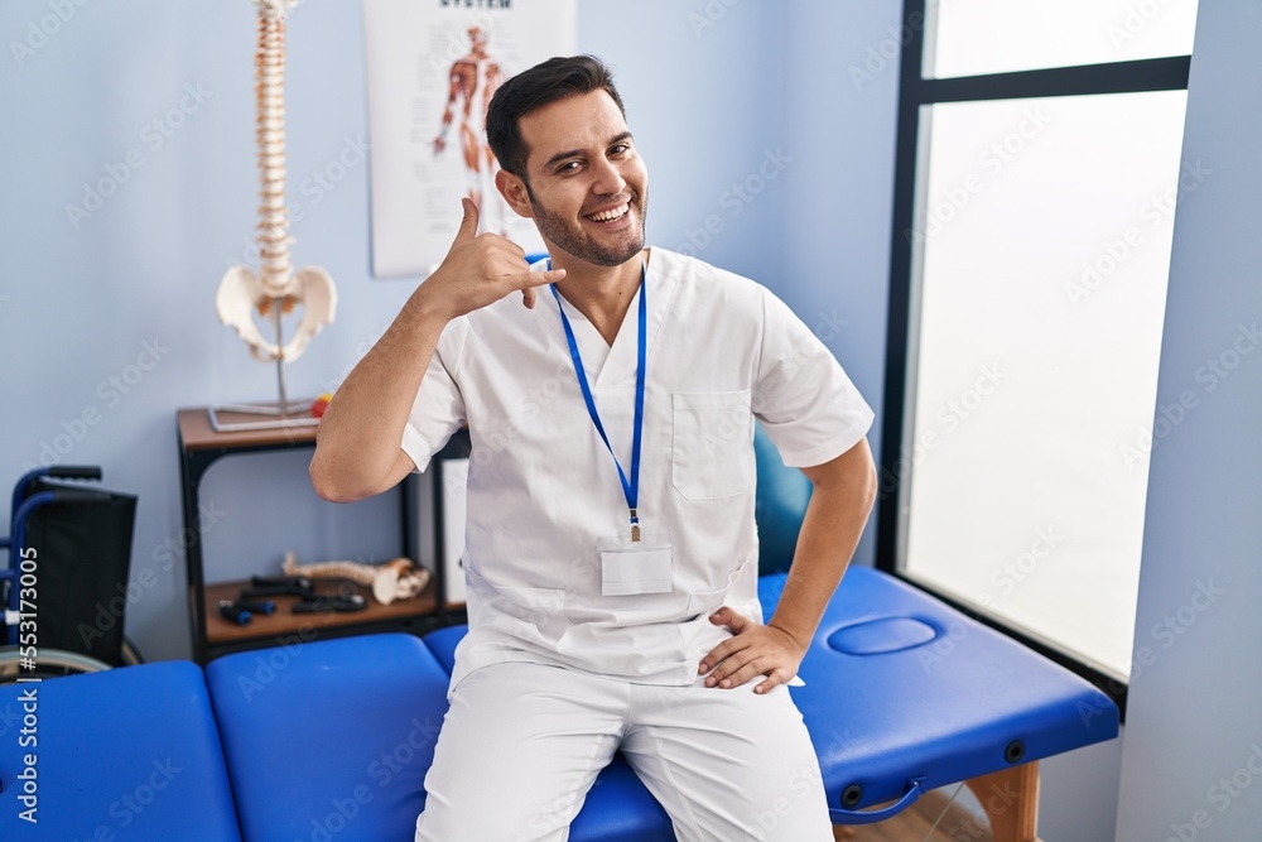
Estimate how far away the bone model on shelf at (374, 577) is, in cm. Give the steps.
Edge pixels: (283, 574), (429, 580)
Real size ≈ 38.6 cm
Size in pixels = √((429 − 283)² + (580 − 574)²) = 146 px
Focal length ≈ 1150 px
Depth = focal length × real size ÷ size in pixels = 1150 × 38.6 ÷ 146 = 304.0 cm
